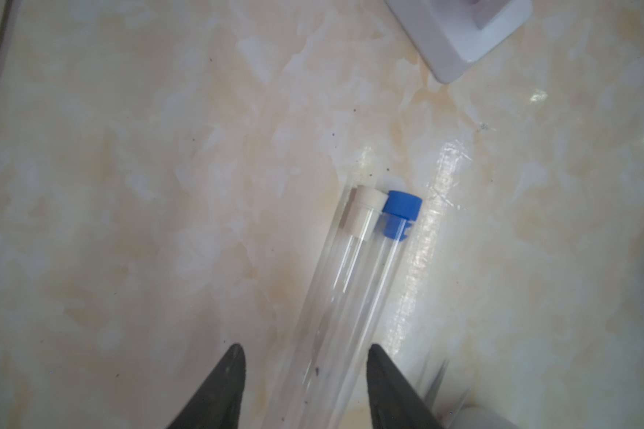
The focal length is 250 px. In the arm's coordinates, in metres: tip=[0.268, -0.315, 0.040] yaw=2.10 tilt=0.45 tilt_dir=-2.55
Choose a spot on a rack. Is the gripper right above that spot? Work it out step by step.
Rack: pixel (452, 41)
Spot straight below the gripper: (303, 322)
Offset right in the image: about 0.066 m
Offset up in the image: about 0.123 m
Image right, in the arm's axes = (cos(yaw), sin(yaw)) = (cos(2.10), sin(2.10)) = (-0.505, 0.863)
Image up, in the arm's axes = (-sin(yaw), cos(yaw)) = (-0.863, -0.505)
Move = offset right * image right + offset up * image up = 0.066 * (-0.505, 0.863) + 0.123 * (-0.863, -0.505) = (-0.139, -0.005) m
Target = tip + move = (0.268, -0.315) + (-0.139, -0.005) = (0.129, -0.320) m
Length of the move = sqrt((-0.139)^2 + (-0.005)^2) = 0.139 m
Lined up (within 0.02 m)? 0.139 >= 0.02, so no
